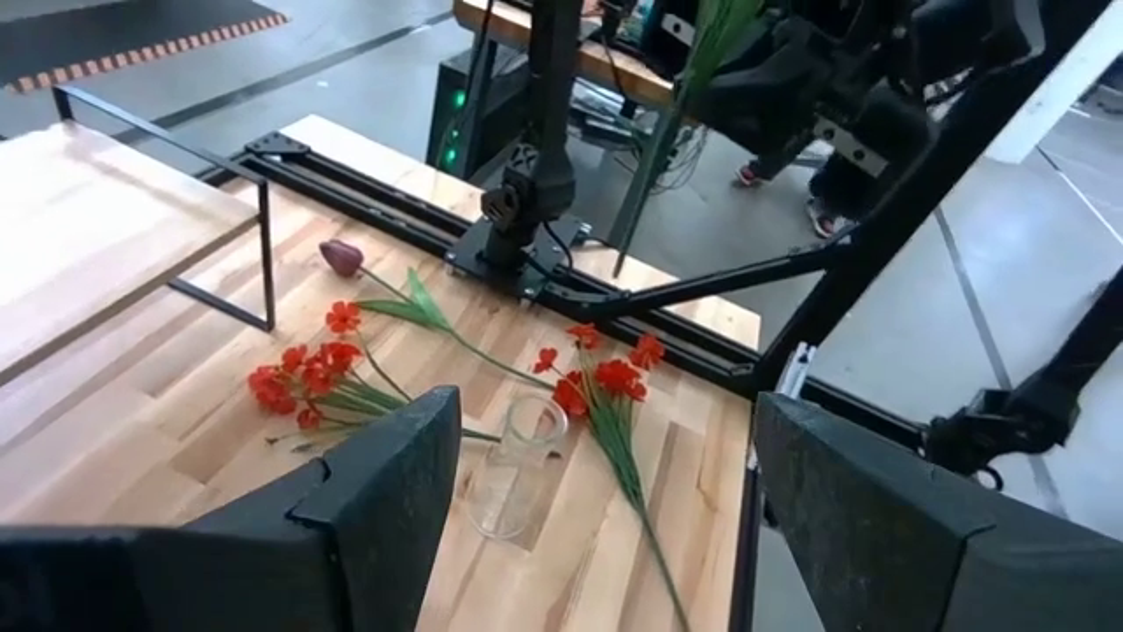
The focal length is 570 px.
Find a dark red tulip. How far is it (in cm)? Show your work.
Location: (341, 258)
Opposite edges: (319, 247), (360, 268)
Size in the image = √((360 − 319)² + (268 − 247)²) = 46 px
True size ≈ 5.0 cm
Distance = focal length × true size / size in the image = 570 × 5.0 / 46 = 62.0 cm
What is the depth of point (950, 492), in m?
0.068
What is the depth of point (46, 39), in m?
2.312
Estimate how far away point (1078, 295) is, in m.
3.473
